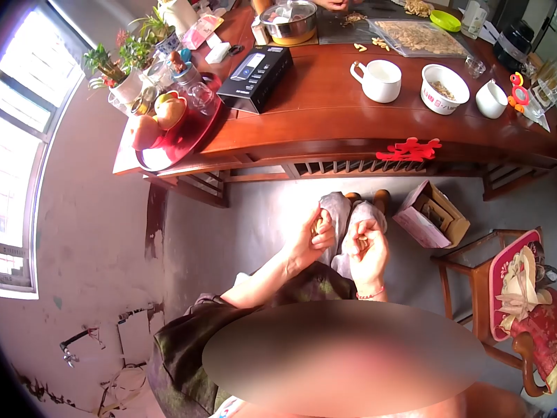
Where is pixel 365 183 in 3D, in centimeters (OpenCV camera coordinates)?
(44.6, -13.4, 103.0)

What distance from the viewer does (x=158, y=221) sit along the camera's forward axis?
1282 mm

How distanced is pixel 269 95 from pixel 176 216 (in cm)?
112.0

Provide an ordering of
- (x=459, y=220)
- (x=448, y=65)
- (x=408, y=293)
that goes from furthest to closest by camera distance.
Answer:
(x=408, y=293) > (x=459, y=220) > (x=448, y=65)

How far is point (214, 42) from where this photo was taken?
56.2cm

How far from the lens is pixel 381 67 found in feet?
1.05

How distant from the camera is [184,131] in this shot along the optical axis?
1.734ft

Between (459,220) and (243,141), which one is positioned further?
(459,220)

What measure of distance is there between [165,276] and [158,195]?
54.0 centimetres

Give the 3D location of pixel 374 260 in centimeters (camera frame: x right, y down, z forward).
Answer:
(16.4, 9.0, 33.8)

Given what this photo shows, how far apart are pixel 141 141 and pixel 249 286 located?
398mm

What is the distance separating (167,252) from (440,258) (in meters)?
1.62

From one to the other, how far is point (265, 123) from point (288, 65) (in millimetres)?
174

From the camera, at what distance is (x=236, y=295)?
15.77 inches

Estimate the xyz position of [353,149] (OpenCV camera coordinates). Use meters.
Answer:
(0.235, -0.189, 0.630)

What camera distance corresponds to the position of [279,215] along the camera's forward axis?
113.3cm

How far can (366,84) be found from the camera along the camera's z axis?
0.37 metres

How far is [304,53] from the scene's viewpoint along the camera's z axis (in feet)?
1.48

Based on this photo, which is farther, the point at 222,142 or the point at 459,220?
the point at 459,220

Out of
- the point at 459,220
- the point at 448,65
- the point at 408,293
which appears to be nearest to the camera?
the point at 448,65

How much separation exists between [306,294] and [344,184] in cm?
80.8

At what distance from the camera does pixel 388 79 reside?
0.32m

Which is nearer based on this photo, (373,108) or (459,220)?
(373,108)
